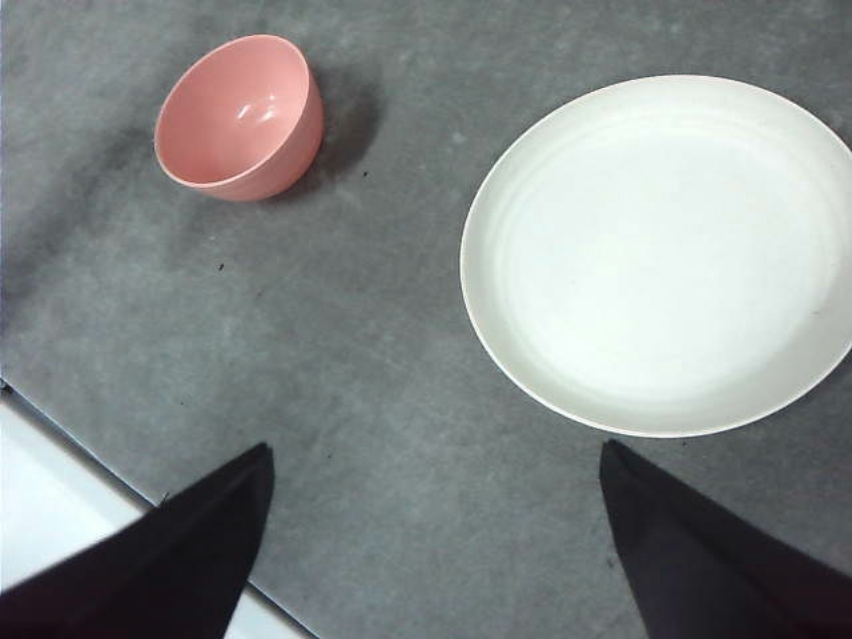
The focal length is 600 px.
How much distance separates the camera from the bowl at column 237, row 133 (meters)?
0.449
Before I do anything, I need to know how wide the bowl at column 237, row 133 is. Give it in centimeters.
11.6
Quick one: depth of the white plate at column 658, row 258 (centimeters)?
32.5
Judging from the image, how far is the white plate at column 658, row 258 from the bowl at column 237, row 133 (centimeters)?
31.4
